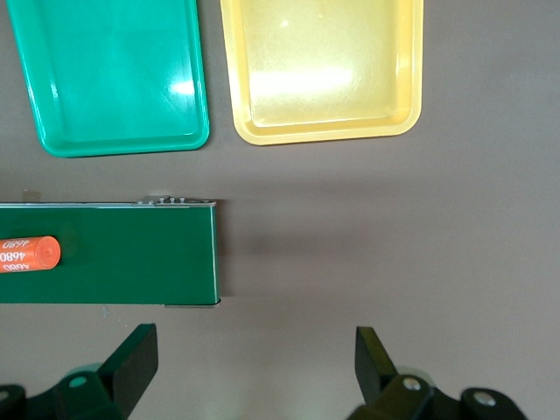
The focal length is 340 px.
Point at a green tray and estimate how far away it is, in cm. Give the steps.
Location: (114, 74)
Edges: (26, 79), (201, 68)
Apparent size = sqrt((201 - 26)^2 + (79 - 68)^2) = 175 px
Actual size: about 24.8 cm
Distance = focal length * actual size / apparent size = 340 * 24.8 / 175 = 48.2 cm
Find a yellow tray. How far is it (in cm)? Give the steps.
Location: (324, 69)
Edges: (228, 72), (421, 72)
Apparent size = 421 - 228 = 193 px
Actual size: about 26.9 cm
Distance = focal length * actual size / apparent size = 340 * 26.9 / 193 = 47.4 cm
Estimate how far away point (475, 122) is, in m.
0.50
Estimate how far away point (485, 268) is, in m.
0.56
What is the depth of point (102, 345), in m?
0.60
